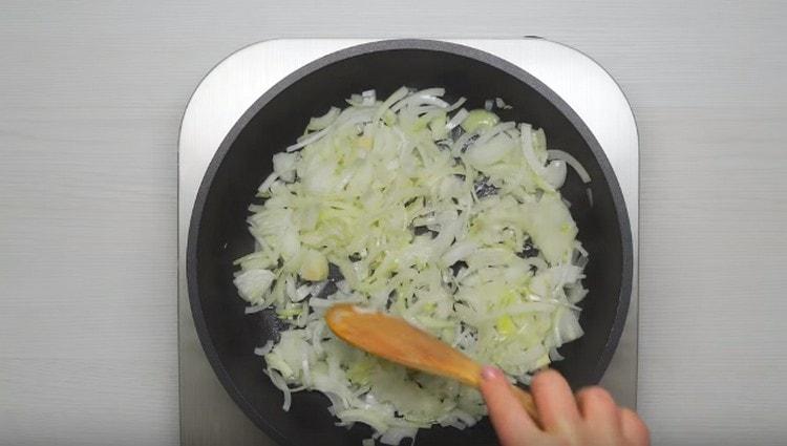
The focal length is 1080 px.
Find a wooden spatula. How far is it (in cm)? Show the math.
Location: (409, 347)
Endpoints: (327, 312), (537, 412)
Size in the image = sqrt((537 - 327)^2 + (412 - 312)^2) = 233 px
Real size ≈ 14.0 cm
Distance = focal length * real size / size in the image = 1080 * 14.0 / 233 = 64.9 cm
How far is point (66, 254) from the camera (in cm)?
73.9
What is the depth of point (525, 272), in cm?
70.6
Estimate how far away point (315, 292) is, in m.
0.72
